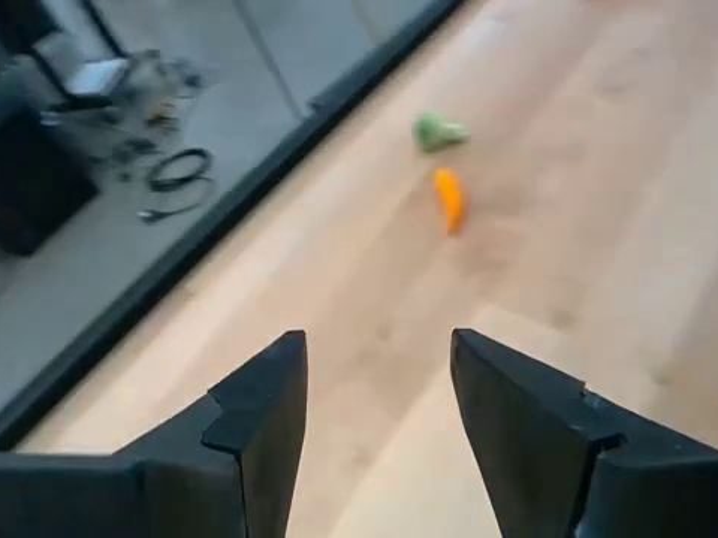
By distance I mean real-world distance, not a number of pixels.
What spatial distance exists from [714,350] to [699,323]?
0.051 feet

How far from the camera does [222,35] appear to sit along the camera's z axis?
119.16 inches

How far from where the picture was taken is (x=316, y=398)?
0.893ft

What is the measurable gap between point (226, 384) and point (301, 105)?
2242mm

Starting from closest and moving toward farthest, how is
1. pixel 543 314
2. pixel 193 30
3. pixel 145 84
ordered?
pixel 543 314 → pixel 145 84 → pixel 193 30

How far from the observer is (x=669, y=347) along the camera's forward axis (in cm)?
24.2

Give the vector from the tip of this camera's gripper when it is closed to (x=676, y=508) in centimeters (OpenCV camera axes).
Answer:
(2.5, 0.2, -6.4)

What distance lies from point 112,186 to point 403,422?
2.300 meters

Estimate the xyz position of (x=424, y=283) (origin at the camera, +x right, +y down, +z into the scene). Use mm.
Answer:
(40, 9, 306)

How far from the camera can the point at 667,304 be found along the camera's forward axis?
0.257m

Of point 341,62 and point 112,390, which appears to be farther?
point 341,62

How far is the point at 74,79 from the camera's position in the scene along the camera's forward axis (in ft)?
8.815

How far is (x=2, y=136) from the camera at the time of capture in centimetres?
183.4

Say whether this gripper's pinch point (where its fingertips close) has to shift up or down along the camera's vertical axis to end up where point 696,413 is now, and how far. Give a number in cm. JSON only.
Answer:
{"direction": "down", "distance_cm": 4.4}

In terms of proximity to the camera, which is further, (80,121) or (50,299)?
(80,121)

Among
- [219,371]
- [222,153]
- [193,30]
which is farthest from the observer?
[193,30]

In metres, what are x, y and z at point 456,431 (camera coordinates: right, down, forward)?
(0.048, 0.080, 0.241)

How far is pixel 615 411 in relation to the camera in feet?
0.227

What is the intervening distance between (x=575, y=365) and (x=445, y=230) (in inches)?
4.77

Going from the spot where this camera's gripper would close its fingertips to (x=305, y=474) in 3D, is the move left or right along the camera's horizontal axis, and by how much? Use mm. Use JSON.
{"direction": "left", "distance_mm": 31}

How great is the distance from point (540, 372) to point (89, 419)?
314mm

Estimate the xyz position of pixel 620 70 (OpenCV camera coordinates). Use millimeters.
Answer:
(204, -155, 391)

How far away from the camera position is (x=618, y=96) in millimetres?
373

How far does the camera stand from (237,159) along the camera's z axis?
203.2 centimetres

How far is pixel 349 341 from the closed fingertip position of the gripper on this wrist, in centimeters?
18.4

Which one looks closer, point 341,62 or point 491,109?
point 491,109

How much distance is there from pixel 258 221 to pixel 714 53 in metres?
0.367
